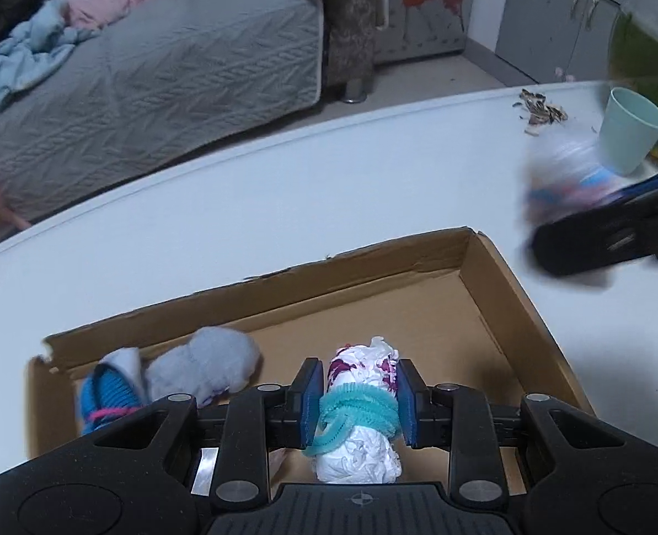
The spot at column 247, row 275 appears at a camera distance of 30.0 cm.
Of the spot at column 353, row 22 and the spot at column 58, row 238, the camera is farther from the spot at column 353, row 22.
The photo places the spot at column 399, row 139 at a depth of 39.2 cm.
